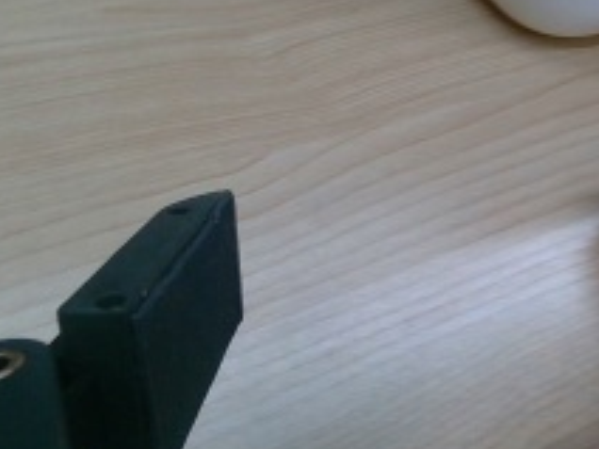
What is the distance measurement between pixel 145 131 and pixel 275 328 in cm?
8.5

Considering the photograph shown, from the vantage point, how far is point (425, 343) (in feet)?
0.54

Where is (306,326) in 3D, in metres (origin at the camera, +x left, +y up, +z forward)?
(-0.003, -0.027, 0.169)

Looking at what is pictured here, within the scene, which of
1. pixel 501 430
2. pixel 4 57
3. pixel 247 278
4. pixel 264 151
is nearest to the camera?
pixel 501 430

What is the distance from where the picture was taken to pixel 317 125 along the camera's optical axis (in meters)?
0.21

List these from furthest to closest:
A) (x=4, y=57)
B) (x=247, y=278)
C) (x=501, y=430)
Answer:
(x=4, y=57) > (x=247, y=278) > (x=501, y=430)

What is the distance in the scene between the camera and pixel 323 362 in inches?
6.40

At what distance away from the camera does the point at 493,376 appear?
158 millimetres

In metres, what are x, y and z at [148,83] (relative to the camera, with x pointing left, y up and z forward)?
(0.052, 0.050, 0.225)

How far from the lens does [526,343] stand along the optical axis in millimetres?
164

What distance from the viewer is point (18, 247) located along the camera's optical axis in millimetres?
186

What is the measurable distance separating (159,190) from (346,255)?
0.202ft

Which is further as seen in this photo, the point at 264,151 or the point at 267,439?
the point at 264,151

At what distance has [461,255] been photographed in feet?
0.59

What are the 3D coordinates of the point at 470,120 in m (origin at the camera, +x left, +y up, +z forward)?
(-0.062, 0.038, 0.214)

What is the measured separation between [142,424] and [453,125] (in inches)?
6.61

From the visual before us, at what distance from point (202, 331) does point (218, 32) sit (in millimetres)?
181

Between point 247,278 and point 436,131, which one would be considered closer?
point 247,278

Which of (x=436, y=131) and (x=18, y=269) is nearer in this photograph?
(x=18, y=269)

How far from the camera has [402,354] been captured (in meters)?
0.16

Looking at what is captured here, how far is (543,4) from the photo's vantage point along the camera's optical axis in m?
0.22

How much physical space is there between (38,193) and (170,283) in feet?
0.45
